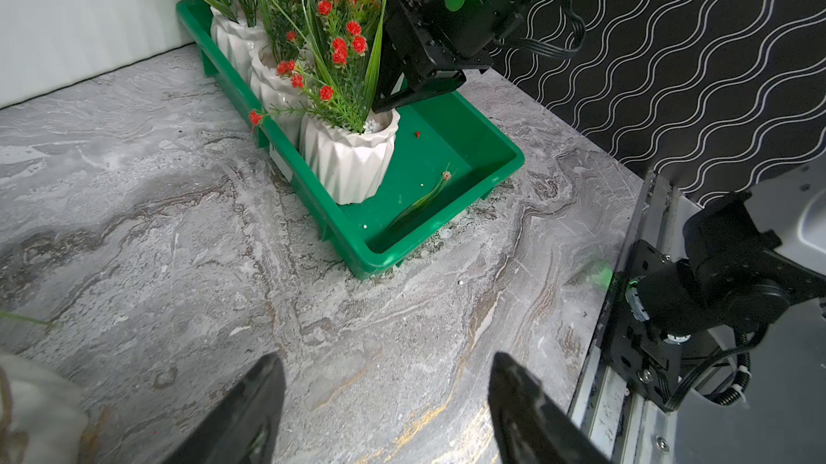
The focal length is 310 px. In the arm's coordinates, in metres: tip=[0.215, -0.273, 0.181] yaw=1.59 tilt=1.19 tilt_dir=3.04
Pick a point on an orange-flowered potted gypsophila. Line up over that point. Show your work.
Orange-flowered potted gypsophila: pixel (346, 145)
Where the gripper would land: (322, 436)
Error right in the image ~ -0.015 m (measured in the arm's xy plane; from this camera angle, the point appears right of the landing spot)
Error up in the image ~ 0.178 m
Image right, in the arm's axes = (cos(yaw), sin(yaw)) = (cos(1.59), sin(1.59)) = (-0.019, 1.000)
Image up, in the arm's axes = (-sin(yaw), cos(yaw)) = (-1.000, -0.019)
Move = error right * image right + error up * image up = -0.015 * (-0.019, 1.000) + 0.178 * (-1.000, -0.019) = (-0.178, -0.018) m
Target = tip + move = (0.215, -0.273) + (-0.178, -0.018) = (0.037, -0.291) m
Length of the move = sqrt((-0.178)**2 + (-0.018)**2) = 0.179 m
Lined up to begin with (within 0.02 m)? 0.179 >= 0.02, so no
